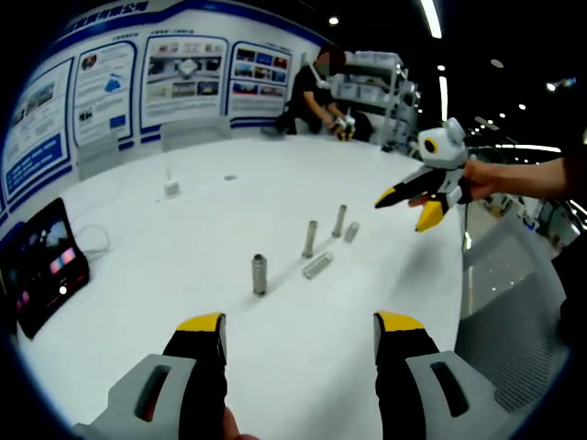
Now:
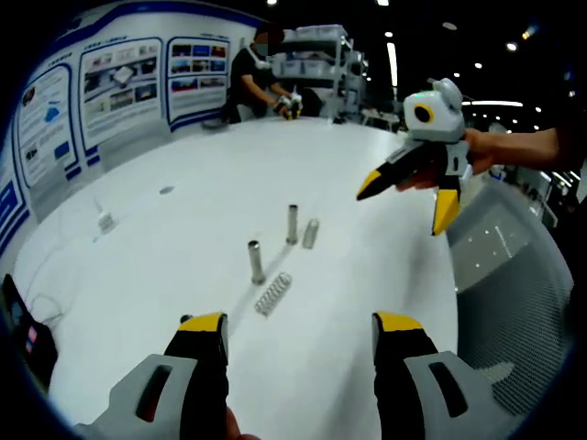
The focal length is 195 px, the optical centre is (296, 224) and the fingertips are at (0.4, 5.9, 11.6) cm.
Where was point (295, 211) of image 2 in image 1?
[344, 210]
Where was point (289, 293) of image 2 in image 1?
[329, 269]
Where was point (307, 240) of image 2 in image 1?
[348, 237]
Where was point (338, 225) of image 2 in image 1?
[374, 232]
